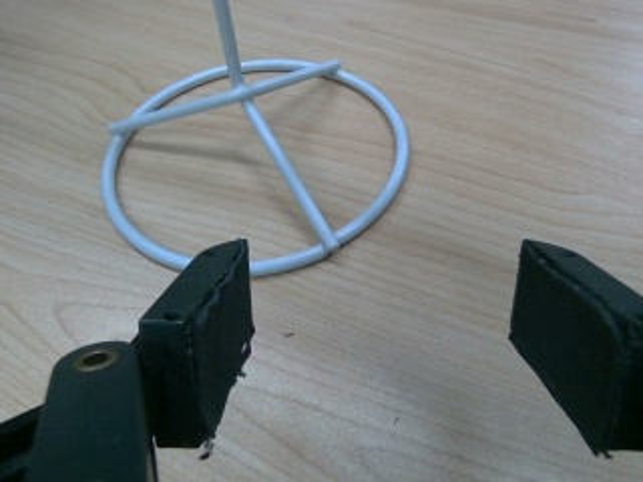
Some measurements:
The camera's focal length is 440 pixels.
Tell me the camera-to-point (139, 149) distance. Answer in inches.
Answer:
The depth is 8.2 inches.
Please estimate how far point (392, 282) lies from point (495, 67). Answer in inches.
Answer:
About 5.8 inches apart.
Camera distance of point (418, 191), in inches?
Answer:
I'd say 7.1 inches.
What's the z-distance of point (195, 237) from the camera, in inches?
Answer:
It's about 6.9 inches away.
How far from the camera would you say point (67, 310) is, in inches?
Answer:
6.3 inches from the camera.
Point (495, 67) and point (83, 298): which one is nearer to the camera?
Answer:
That would be point (83, 298).
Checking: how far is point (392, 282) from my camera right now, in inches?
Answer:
The camera is 6.2 inches from point (392, 282).
